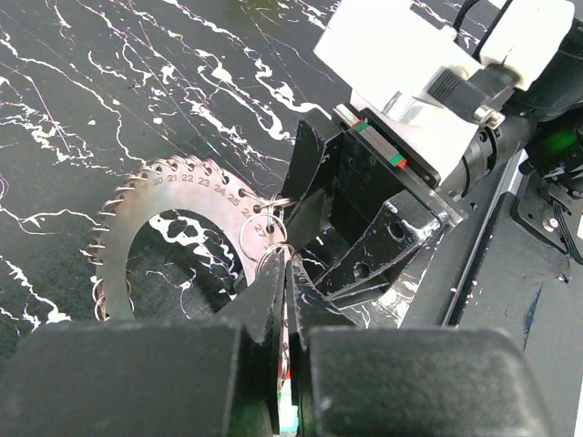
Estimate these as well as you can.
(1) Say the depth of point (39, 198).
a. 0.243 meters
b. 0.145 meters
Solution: a.
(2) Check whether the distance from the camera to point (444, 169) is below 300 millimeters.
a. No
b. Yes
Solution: b.
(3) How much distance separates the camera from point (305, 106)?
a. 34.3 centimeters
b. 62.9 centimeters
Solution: a.
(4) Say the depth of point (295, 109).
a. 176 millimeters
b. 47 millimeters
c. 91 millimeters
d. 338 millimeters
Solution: d.
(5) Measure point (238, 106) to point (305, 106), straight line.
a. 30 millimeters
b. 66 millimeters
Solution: b.
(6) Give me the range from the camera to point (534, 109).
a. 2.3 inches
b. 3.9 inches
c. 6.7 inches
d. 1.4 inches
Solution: c.
